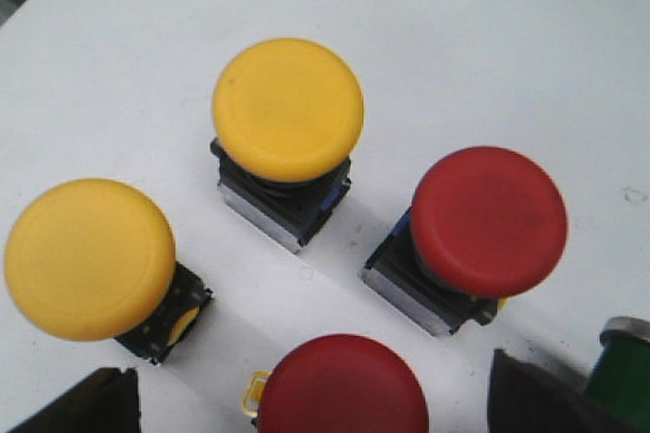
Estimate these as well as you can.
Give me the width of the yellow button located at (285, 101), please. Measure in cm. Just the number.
3.7
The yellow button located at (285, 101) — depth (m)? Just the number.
0.154
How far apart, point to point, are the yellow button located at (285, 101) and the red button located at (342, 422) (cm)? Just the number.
7.8
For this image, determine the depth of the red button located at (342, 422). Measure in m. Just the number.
0.136
